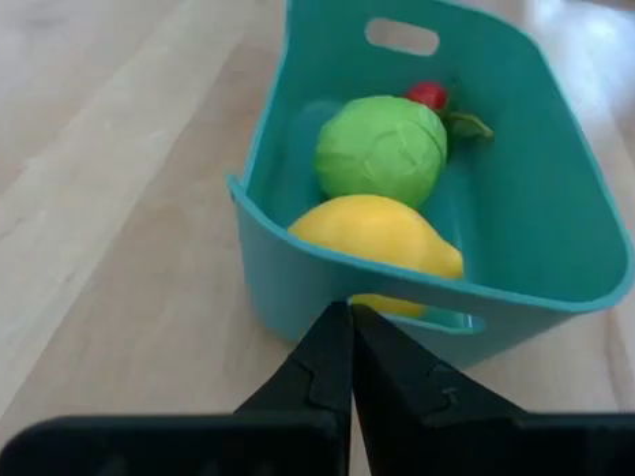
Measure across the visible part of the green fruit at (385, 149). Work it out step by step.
Physical size ≈ 4.9 cm
Edges: (319, 141), (446, 158)
Size in the image = √((446 − 319)² + (158 − 141)²) = 128 px
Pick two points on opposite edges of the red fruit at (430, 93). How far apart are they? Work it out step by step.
Physical size ≈ 1.7 cm
Edges: (413, 86), (446, 101)
Size in the image = √((446 − 413)² + (101 − 86)²) = 36 px
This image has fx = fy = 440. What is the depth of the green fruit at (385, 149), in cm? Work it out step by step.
Depth = focal length × physical size ÷ size in the image = 440 × 4.9 ÷ 128 = 16.8 cm
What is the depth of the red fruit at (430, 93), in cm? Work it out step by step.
Depth = focal length × physical size ÷ size in the image = 440 × 1.7 ÷ 36 = 20.8 cm
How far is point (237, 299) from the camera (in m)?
0.15
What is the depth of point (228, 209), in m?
0.18
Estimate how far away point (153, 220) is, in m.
0.17
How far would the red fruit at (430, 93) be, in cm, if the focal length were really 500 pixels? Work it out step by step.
Depth = focal length × physical size ÷ size in the image = 500 × 1.7 ÷ 36 = 23.6 cm
